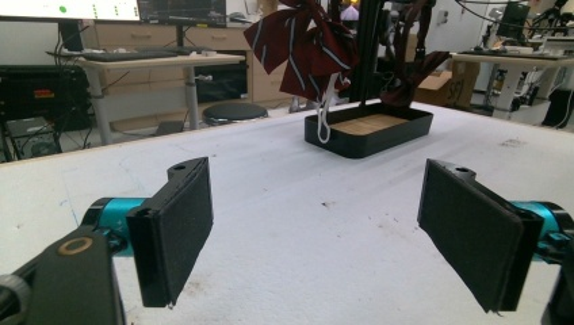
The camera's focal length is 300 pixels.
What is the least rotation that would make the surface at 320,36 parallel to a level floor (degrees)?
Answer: about 81 deg
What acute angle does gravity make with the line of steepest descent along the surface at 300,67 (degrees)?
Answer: about 4 deg
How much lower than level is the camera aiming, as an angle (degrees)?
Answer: about 25 deg
